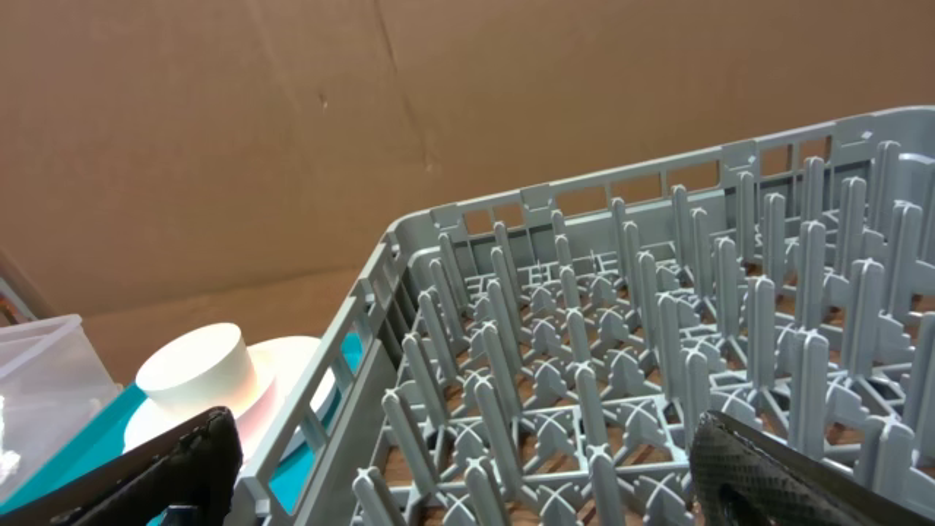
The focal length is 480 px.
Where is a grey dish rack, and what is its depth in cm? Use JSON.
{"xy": [533, 344], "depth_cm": 38.7}
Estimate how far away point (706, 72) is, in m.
0.505
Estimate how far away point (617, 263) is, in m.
0.461
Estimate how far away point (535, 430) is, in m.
0.309
